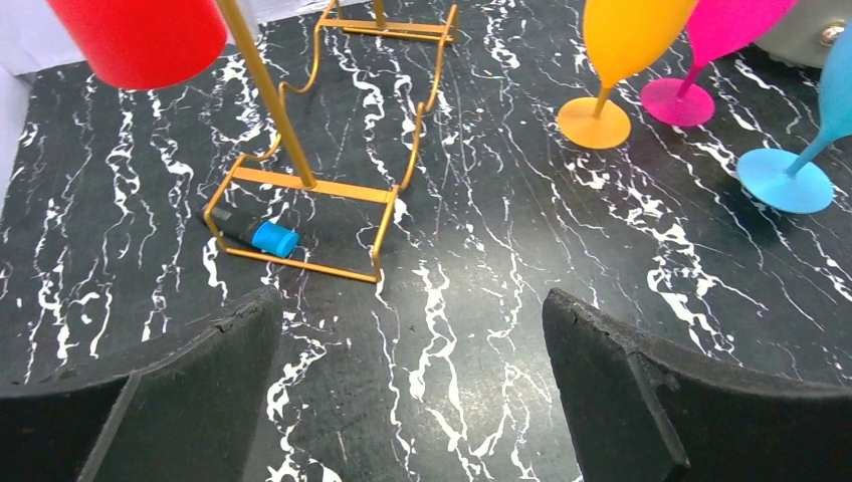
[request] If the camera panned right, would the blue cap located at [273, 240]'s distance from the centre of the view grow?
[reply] Yes
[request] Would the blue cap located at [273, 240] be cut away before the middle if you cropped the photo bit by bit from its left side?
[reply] Yes
